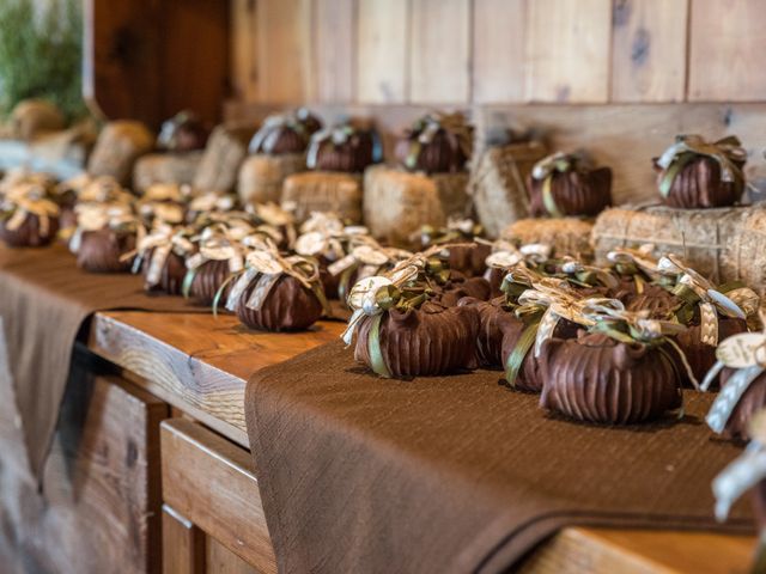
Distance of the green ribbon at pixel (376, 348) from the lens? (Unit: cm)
92.6 centimetres from the camera.
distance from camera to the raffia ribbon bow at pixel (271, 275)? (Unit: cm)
I'd estimate 107.9 centimetres.
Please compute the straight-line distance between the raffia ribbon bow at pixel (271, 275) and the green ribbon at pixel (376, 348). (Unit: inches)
Estimated: 7.0 inches.
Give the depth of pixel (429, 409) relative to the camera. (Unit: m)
0.876 metres, roughly.
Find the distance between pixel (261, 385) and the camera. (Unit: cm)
Approximately 93.6 centimetres.
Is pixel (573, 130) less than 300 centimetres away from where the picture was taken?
yes
